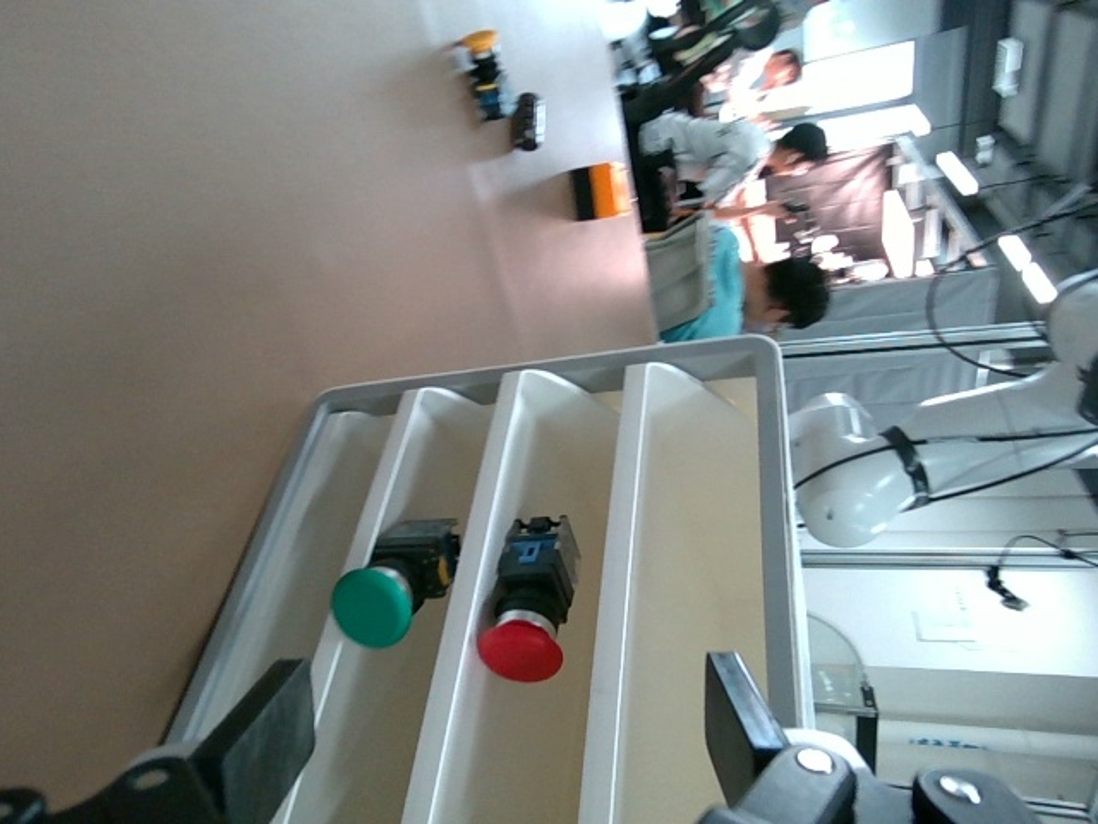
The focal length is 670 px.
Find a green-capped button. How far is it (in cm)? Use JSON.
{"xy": [395, 587], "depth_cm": 29.2}
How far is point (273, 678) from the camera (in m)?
0.138
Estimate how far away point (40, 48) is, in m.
0.283
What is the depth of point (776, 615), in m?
0.261
